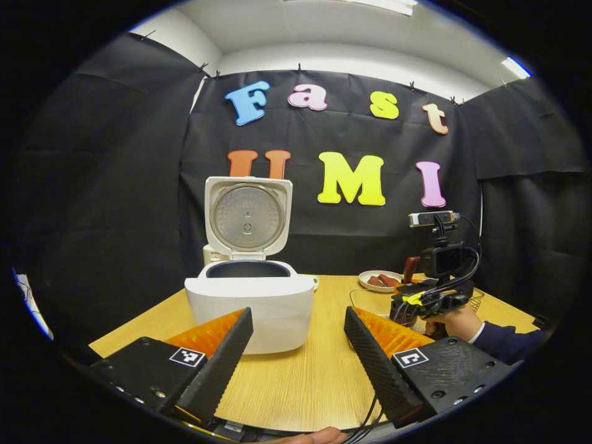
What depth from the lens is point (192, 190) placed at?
0.876 metres

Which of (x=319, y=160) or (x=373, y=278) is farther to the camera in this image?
(x=319, y=160)

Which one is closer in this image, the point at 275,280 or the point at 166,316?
the point at 275,280

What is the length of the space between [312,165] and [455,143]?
964 mm

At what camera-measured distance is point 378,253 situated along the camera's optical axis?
3.017ft

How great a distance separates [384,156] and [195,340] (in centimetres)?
109.4

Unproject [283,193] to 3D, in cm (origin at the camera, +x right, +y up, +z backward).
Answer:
(-3.3, 8.4, -50.0)

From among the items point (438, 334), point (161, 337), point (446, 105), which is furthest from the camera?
point (446, 105)

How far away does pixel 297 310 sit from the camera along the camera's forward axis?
276mm

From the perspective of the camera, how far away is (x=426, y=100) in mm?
862

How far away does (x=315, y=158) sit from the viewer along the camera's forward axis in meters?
0.926

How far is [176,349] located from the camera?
0.217ft

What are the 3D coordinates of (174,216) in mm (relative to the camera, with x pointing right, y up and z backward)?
(-599, 32, -833)

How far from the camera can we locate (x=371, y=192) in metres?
0.924

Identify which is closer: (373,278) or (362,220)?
(373,278)

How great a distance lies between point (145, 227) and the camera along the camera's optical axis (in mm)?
675

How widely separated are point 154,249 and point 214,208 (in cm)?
53.8

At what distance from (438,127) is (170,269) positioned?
1781 millimetres

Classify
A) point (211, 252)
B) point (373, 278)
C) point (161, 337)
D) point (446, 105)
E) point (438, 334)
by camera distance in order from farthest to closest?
point (446, 105) > point (373, 278) > point (211, 252) > point (161, 337) > point (438, 334)

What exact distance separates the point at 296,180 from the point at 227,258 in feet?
1.785

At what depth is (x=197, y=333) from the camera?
0.096 meters

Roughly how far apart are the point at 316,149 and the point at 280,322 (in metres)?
0.891

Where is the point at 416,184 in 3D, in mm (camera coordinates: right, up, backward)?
(644, 233, -897)
